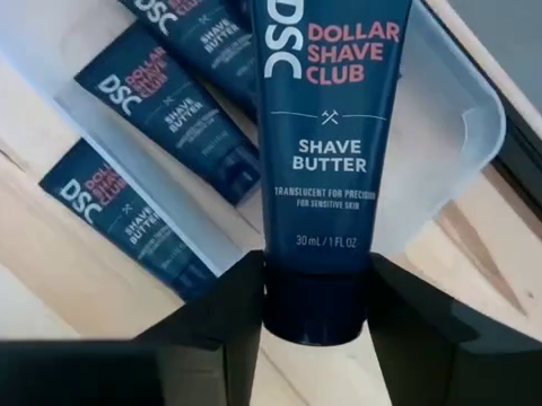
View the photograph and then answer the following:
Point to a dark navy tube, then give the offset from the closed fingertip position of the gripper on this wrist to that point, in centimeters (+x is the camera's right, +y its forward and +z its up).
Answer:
(320, 147), offset (-0.3, -2.9, 3.1)

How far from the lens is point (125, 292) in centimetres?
18.8

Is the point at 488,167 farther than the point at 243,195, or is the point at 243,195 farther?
the point at 488,167

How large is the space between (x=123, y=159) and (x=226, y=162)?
0.191 ft

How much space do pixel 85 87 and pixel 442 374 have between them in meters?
0.19

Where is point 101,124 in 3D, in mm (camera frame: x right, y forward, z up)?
(-86, 186, 40)

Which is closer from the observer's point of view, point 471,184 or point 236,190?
point 236,190

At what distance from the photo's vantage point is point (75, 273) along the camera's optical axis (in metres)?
0.19

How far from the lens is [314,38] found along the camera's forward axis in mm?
75

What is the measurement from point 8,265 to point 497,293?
0.27 metres

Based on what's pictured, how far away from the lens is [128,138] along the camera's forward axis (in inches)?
7.38

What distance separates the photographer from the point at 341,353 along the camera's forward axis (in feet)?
0.66

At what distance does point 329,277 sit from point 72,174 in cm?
14.5

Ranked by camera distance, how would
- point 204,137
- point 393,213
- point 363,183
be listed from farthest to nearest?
point 393,213 → point 204,137 → point 363,183

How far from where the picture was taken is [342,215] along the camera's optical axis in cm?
8.4

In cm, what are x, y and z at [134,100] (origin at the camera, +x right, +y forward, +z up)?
(-6.3, 17.0, 4.7)

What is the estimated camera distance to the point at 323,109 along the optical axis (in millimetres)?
78

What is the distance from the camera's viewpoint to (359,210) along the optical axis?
3.30 inches
